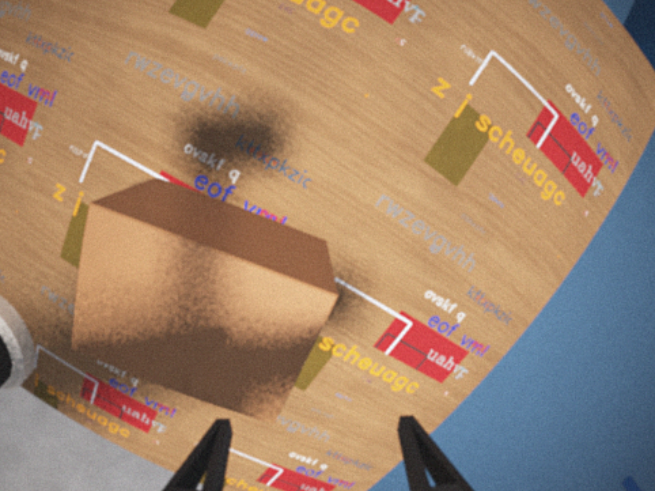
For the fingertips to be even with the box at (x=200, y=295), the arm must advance 6.1 centimetres.
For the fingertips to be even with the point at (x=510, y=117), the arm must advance 14.6 centimetres.
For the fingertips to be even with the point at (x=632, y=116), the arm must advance 14.9 centimetres.
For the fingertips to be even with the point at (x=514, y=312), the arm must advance 14.3 centimetres.
